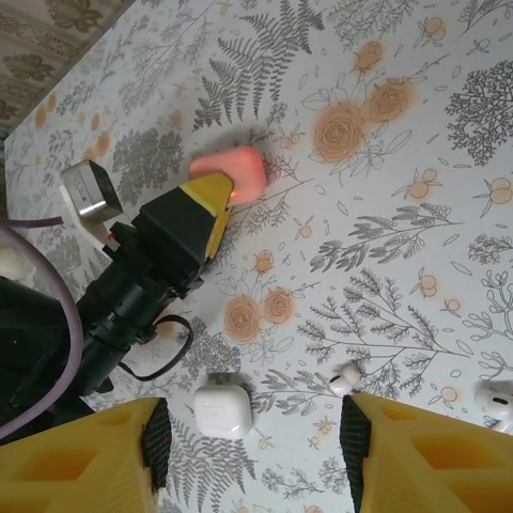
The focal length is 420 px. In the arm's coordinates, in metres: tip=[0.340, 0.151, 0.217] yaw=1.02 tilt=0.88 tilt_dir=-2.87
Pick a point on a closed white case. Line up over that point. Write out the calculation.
Closed white case: pixel (223, 409)
Going straight down, the gripper lands at: (480, 341)
Gap right in the picture ≈ -0.192 m
Gap up in the picture ≈ -0.063 m
Picture right, in the arm's axes = (cos(yaw), sin(yaw)) = (cos(1.02), sin(1.02)) = (0.523, 0.852)
Picture up, in the arm's axes = (-sin(yaw), cos(yaw)) = (-0.852, 0.523)
Move = gap right × picture right + gap up × picture up = -0.192 × (0.523, 0.852) + (-0.063) × (-0.852, 0.523) = (-0.047, -0.197) m
Target = tip + move = (0.340, 0.151) + (-0.047, -0.197) = (0.293, -0.046) m
Length of the move = √((-0.047)² + (-0.197)²) = 0.203 m
Already lined up (within 0.02 m)? 0.203 ≥ 0.02, so no
